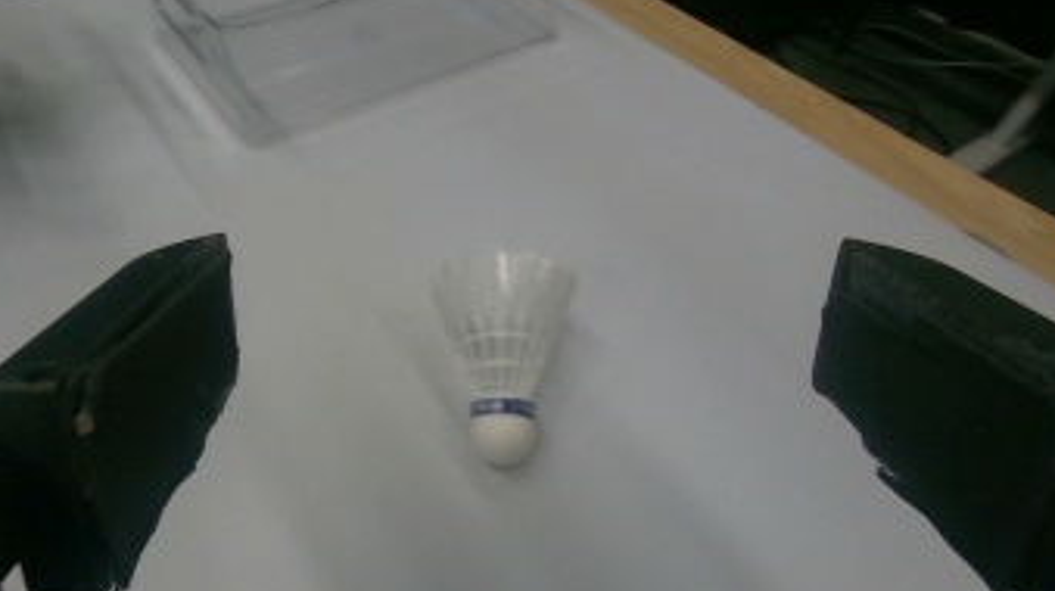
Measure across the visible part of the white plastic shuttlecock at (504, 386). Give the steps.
Actual span ≈ 8.1 cm
Edge pixels: (504, 253), (504, 465)
Span in the image = 465 − 253 = 212 px
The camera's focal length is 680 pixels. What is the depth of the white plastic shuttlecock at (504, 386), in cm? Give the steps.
Depth = focal length × actual span ÷ span in the image = 680 × 8.1 ÷ 212 = 26.0 cm
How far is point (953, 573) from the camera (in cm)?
25.0
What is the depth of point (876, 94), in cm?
165.6
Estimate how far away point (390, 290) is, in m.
0.327
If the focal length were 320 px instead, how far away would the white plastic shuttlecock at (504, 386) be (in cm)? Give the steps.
Depth = focal length × actual span ÷ span in the image = 320 × 8.1 ÷ 212 = 12.2 cm
